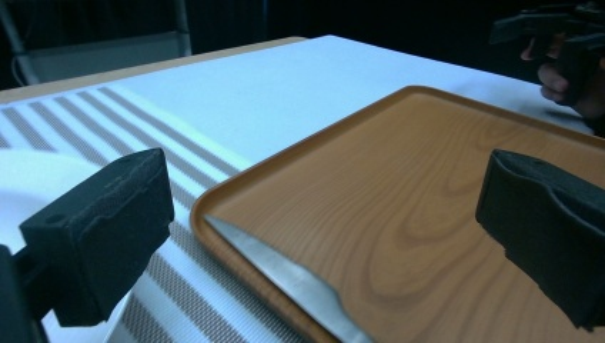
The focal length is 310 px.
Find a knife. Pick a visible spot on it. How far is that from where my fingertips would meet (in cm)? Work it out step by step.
Where the fingertips would meet: at (330, 177), depth ≈ 11.2 cm
Knife: at (306, 287), depth ≈ 16.8 cm
Forward = object depth − fingertip depth = 16.8 − 11.2 = 5.6 cm
Right of the fingertips ≈ -0.8 cm
Down from the fingertips ≈ 6.1 cm
Straight-line distance = √(forward² + right² + down²) = √(5.6² + (-0.8)² + 6.1²) = 8.3 cm
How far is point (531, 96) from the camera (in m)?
0.477
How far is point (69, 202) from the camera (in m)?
0.060
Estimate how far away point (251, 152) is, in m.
0.283
